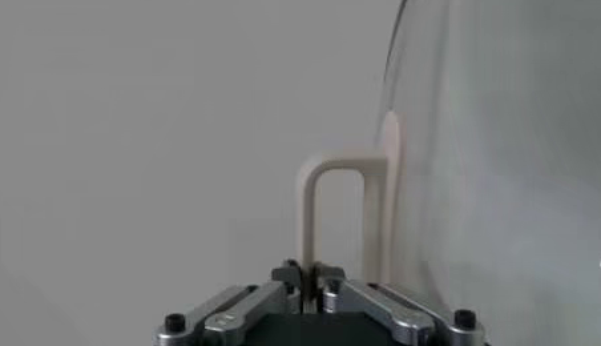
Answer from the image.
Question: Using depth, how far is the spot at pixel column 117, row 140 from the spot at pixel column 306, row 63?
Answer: 25.0 cm

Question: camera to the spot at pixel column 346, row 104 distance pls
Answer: 52.3 cm

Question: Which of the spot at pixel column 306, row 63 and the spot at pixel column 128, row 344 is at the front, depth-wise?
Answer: The spot at pixel column 306, row 63

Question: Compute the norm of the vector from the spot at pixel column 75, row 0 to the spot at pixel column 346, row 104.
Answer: 33.2 cm

